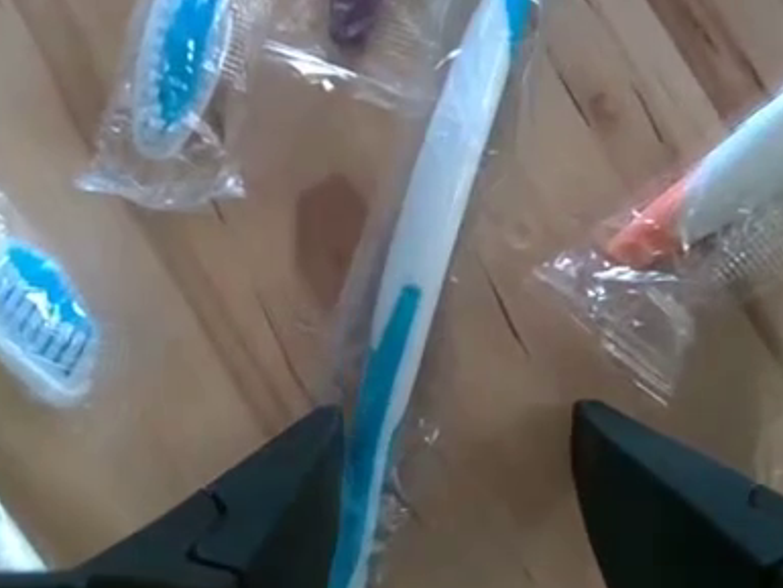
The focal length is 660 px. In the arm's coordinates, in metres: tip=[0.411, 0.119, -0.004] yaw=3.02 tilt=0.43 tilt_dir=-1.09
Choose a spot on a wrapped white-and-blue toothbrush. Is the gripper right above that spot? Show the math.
Wrapped white-and-blue toothbrush: at (424, 253)
Going straight down, the gripper lands at: (472, 420)
Gap right in the picture ~ -0.006 m
Gap up in the picture ~ 0.028 m
Picture right, in the arm's axes = (cos(yaw), sin(yaw)) = (cos(3.02), sin(3.02)) = (-0.993, 0.121)
Picture up, in the arm's axes = (-sin(yaw), cos(yaw)) = (-0.121, -0.993)
Move = gap right * picture right + gap up * picture up = -0.006 * (-0.993, 0.121) + 0.028 * (-0.121, -0.993) = (0.003, -0.029) m
Goal = tip + move = (0.411, 0.119) + (0.003, -0.029) = (0.414, 0.090) m
Distance to move = sqrt(0.003**2 + (-0.029)**2) = 0.029 m
Lined up (within 0.02 m)? 0.029 >= 0.02, so no
